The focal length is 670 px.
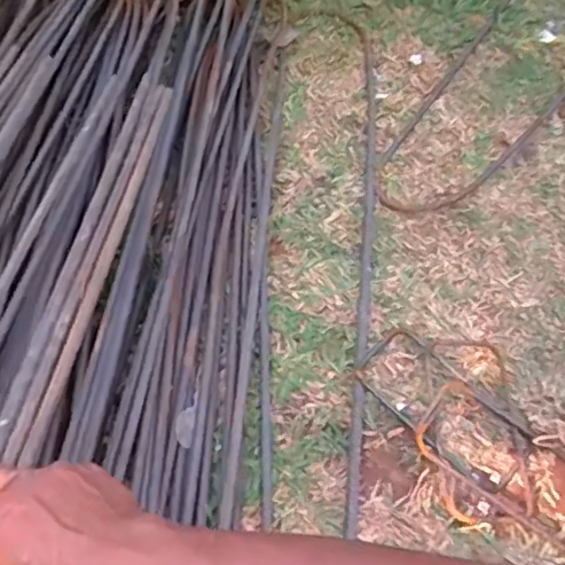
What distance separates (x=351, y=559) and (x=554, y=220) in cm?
97.6

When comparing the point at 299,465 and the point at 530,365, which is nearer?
the point at 299,465

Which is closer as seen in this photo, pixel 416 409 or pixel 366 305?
pixel 416 409

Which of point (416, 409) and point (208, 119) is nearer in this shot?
point (416, 409)

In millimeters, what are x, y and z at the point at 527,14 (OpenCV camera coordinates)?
(682, -746, 1817)

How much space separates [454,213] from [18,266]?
738 millimetres

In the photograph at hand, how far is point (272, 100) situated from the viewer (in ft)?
4.552

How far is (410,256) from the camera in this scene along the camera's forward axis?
3.743ft

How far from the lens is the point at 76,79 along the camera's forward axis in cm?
125.9

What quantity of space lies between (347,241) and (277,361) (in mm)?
281

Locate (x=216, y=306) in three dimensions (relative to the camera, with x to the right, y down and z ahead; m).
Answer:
(-0.100, 0.036, 1.007)

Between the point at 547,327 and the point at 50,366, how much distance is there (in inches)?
30.61

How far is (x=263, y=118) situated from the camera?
4.400 ft

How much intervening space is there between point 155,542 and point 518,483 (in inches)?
25.68

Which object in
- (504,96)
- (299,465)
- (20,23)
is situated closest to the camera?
(299,465)

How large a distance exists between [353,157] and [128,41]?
20.04 inches

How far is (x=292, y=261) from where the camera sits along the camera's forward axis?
1.110m

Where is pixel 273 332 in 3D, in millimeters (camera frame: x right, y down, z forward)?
(-14, 76, 1012)

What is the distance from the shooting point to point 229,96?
4.321 feet

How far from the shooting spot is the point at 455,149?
4.387 feet

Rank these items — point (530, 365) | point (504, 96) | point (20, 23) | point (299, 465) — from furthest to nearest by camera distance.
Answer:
point (504, 96)
point (20, 23)
point (530, 365)
point (299, 465)

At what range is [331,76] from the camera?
1476 mm

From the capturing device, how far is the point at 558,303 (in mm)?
1081
